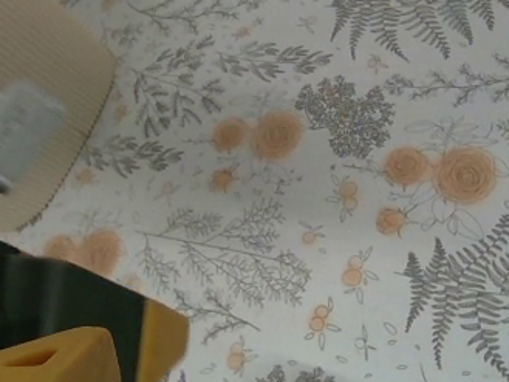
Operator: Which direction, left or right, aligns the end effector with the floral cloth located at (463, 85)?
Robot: right
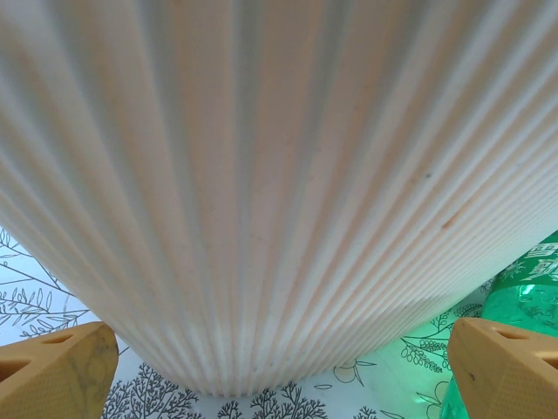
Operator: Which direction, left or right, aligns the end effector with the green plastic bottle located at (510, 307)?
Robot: right
